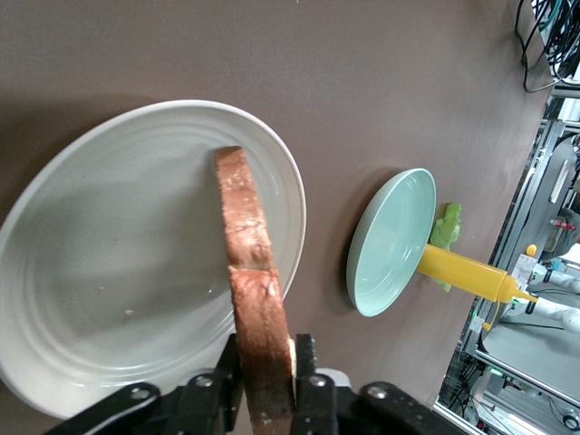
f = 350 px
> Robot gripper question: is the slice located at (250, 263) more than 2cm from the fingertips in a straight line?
yes
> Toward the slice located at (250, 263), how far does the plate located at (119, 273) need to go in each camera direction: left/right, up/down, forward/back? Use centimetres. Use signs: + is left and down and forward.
-8.2, -1.2, -5.1
